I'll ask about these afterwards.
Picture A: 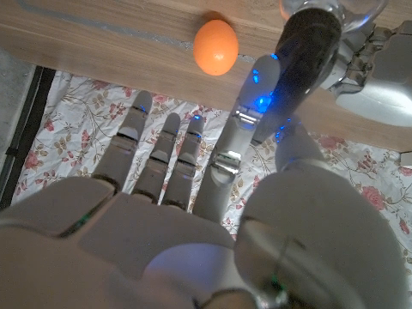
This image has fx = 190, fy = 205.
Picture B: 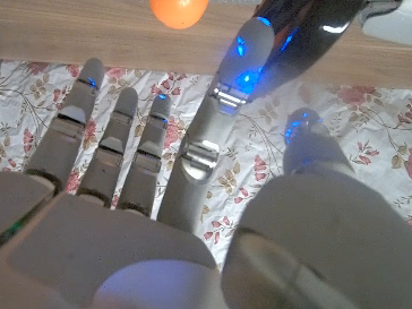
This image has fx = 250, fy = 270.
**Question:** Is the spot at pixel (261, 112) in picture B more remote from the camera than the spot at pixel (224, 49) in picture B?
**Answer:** yes

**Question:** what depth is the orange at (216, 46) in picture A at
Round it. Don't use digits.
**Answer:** thirty centimetres

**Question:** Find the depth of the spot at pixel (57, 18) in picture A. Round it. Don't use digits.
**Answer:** thirty-eight centimetres

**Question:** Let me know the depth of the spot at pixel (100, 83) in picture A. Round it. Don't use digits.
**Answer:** sixty-two centimetres

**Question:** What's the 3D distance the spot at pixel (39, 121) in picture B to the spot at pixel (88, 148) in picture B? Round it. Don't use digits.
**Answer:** fourteen centimetres

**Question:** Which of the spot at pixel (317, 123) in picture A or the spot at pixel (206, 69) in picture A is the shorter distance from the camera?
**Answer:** the spot at pixel (206, 69) in picture A

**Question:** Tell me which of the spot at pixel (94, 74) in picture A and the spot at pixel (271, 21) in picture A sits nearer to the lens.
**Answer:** the spot at pixel (271, 21) in picture A

